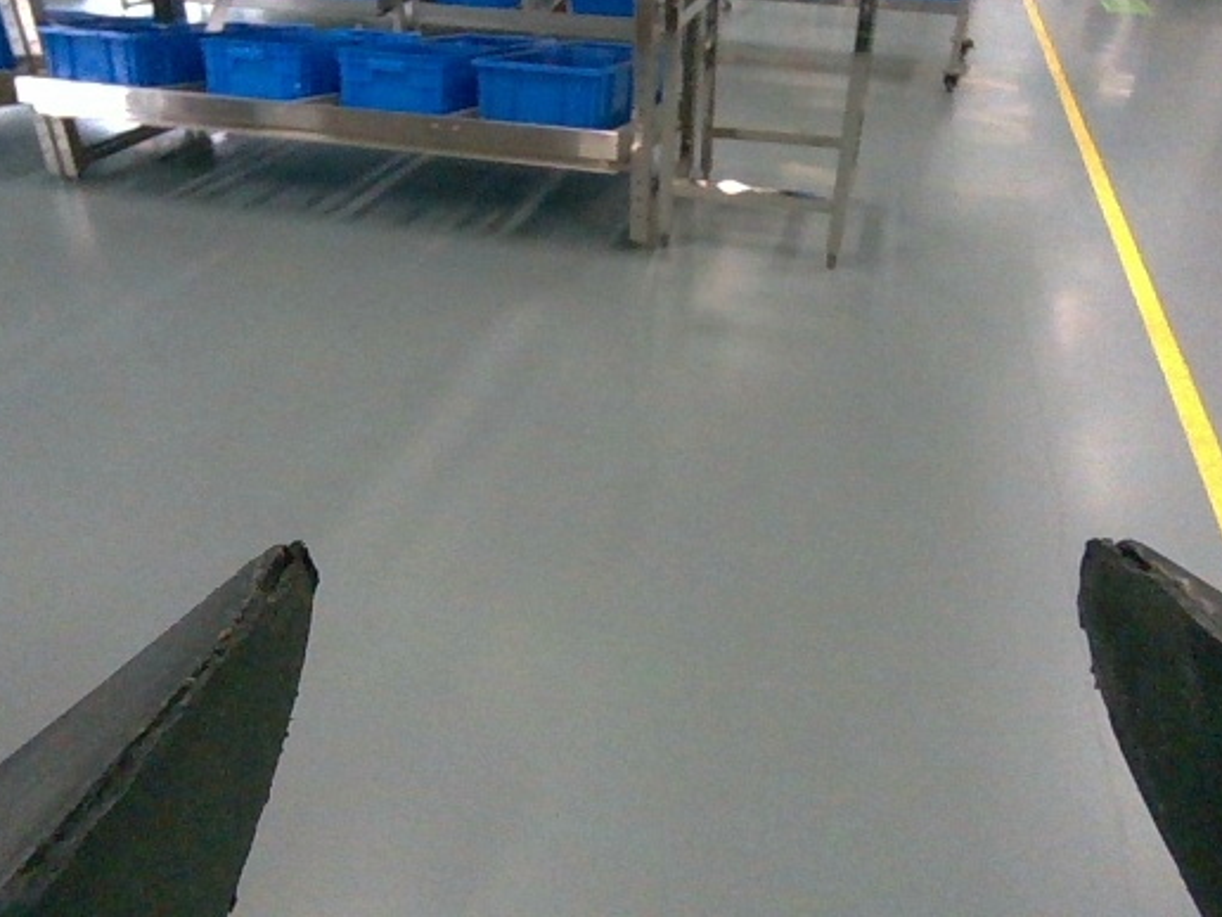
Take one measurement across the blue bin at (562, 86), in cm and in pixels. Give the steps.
True size ~ 39.3 cm
Opposite edges: (479, 86), (631, 86)
Size in the image = 631 - 479 = 152 px
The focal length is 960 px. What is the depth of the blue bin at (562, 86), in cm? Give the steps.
Distance from the camera = focal length * true size / size in the image = 960 * 39.3 / 152 = 248.2 cm
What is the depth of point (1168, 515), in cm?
166.4
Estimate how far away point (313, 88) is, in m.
2.689
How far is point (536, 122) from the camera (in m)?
2.421
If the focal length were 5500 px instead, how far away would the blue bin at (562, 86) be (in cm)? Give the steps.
Distance from the camera = focal length * true size / size in the image = 5500 * 39.3 / 152 = 1422.0 cm
